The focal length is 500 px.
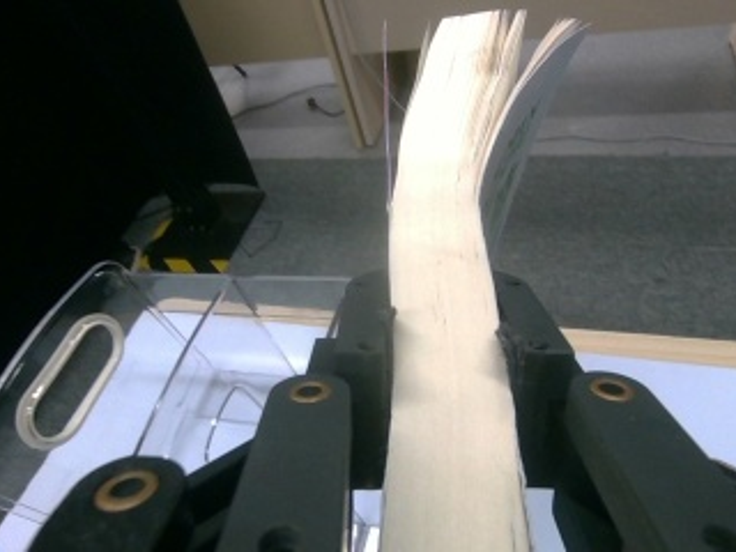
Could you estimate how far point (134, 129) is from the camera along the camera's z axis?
1340mm

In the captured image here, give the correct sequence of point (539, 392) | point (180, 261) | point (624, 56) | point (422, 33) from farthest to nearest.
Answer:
1. point (624, 56)
2. point (180, 261)
3. point (422, 33)
4. point (539, 392)

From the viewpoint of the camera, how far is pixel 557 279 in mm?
1186

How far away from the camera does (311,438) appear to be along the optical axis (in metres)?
0.063

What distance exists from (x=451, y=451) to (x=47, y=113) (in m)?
1.432

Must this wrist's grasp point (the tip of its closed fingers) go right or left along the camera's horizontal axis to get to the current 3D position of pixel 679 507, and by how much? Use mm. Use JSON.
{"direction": "right", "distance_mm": 19}

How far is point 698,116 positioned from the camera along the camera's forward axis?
56.96 inches

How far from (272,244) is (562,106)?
104.3 centimetres

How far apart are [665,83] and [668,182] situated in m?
0.497

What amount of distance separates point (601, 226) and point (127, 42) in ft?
4.028

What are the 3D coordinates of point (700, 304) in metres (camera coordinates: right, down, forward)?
(0.727, 0.063, 1.057)

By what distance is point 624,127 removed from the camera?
1487 mm

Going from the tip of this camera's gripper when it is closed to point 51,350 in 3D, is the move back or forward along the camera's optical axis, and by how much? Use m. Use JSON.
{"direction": "forward", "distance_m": 0.170}

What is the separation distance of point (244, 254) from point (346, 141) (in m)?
0.569

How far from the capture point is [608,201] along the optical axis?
1310 millimetres

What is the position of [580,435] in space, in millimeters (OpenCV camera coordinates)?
(29, 22, 66)

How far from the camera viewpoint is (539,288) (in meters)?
1.183

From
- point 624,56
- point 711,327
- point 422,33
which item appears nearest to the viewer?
point 711,327

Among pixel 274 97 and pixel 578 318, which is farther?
pixel 274 97

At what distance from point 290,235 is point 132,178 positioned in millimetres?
488

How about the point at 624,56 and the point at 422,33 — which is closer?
the point at 422,33

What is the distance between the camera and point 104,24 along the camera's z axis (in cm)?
113.1

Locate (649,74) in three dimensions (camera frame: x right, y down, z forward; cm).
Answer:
(94.6, -67.6, 163.4)

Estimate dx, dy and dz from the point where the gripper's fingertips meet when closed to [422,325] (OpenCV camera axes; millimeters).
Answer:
(-4, 0, -22)

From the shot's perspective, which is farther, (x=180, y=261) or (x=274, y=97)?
(x=274, y=97)

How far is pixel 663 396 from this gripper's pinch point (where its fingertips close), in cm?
28.0

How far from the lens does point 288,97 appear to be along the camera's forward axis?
6.832 feet
